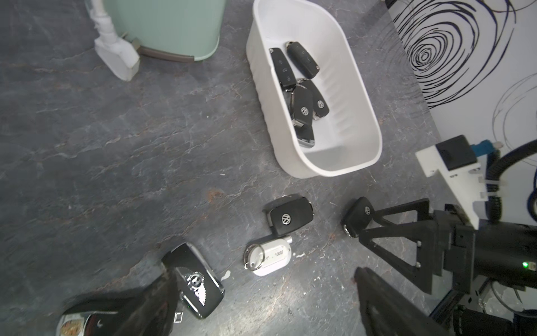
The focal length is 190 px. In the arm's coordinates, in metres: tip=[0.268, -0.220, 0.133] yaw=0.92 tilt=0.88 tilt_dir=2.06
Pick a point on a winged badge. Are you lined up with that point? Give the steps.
Winged badge: at (196, 283)
Spot straight below the gripper: (213, 253)
Offset right in the picture: about -0.018 m
Offset up in the picture: about -0.023 m
Picture right, in the arm's axes = (cos(yaw), sin(yaw)) = (cos(0.92), sin(0.92)) = (0.606, 0.796)
Picture up, in the arm's axes = (-sin(yaw), cos(yaw)) = (-0.796, 0.606)
Move = offset right * picture right + offset up * picture up = -0.018 * (0.606, 0.796) + (-0.023) * (-0.796, 0.606) = (0.007, -0.028) m
New position = tip + move = (0.268, -0.220) + (0.007, -0.028) = (0.275, -0.248) m
Distance to move = sqrt(0.007^2 + (-0.028)^2) = 0.029 m
Lined up (within 0.02 m)? 0.029 >= 0.02, so no
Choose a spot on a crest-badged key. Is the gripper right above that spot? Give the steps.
Crest-badged key: at (77, 324)
Spot straight below the gripper: (213, 253)
Offset right in the picture: about -0.100 m
Offset up in the picture: about -0.041 m
Picture right, in the arm's axes = (cos(yaw), sin(yaw)) = (cos(0.92), sin(0.92)) = (0.606, 0.796)
Picture up, in the arm's axes = (-sin(yaw), cos(yaw)) = (-0.796, 0.606)
Move = offset right * picture right + offset up * picture up = -0.100 * (0.606, 0.796) + (-0.041) * (-0.796, 0.606) = (-0.028, -0.104) m
New position = tip + move = (0.268, -0.220) + (-0.028, -0.104) = (0.240, -0.324) m
Distance to move = sqrt((-0.028)^2 + (-0.104)^2) = 0.108 m
Lined up (within 0.02 m)? 0.108 >= 0.02, so no
